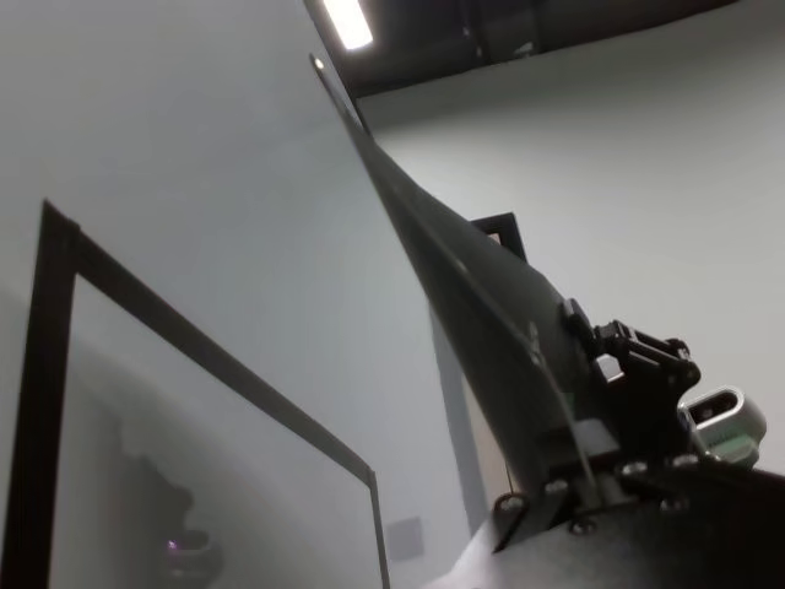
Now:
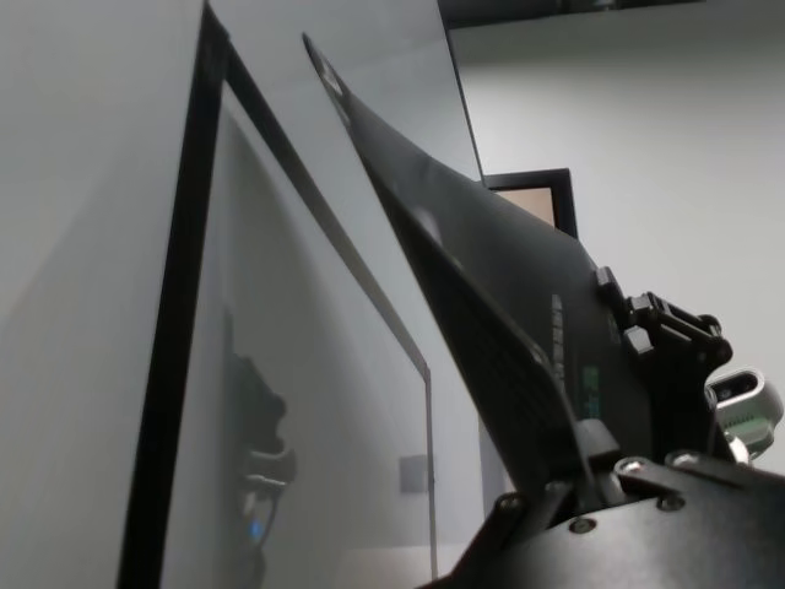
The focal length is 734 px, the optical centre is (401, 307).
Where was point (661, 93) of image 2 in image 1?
[590, 130]
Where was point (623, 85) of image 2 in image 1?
[552, 126]
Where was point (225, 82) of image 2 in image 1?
[71, 273]
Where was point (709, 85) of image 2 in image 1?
[634, 116]
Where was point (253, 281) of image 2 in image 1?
[125, 470]
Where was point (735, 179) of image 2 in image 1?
[672, 203]
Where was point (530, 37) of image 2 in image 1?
[457, 92]
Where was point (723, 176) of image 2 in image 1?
[660, 201]
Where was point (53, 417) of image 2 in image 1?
out of view
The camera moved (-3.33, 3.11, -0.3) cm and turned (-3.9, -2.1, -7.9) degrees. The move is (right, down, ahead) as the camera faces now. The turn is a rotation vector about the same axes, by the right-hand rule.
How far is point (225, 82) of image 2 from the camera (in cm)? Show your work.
In image 1: (71, 273)
Lens distortion: small
With the camera's turn undone = (71, 273) rotated by (3.9, 2.1, 7.9) degrees = (112, 181)
Disparity in x = 112 - 225 = -113 px
Pixels from centre = 112 - 401 = -289 px
Depth = (focal length * move right - pixels from centre * move ahead) / disparity = (734 * (-3.33) - (-289) * (-0.3)) / (-113) = (-2444.22 - 86.7) / (-113) = -2530.92 / (-113) = 22.4 cm
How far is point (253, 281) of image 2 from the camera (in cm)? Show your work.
In image 1: (125, 470)
Lens distortion: small
With the camera's turn undone = (125, 470) rotated by (3.9, 2.1, 7.9) degrees = (142, 380)
Disparity in x = 142 - 253 = -111 px
Pixels from centre = 142 - 401 = -259 px
Depth = (focal length * move right - pixels from centre * move ahead) / disparity = (734 * (-3.33) - (-259) * (-0.3)) / (-111) = (-2444.22 - 77.7) / (-111) = -2521.92 / (-111) = 22.7 cm
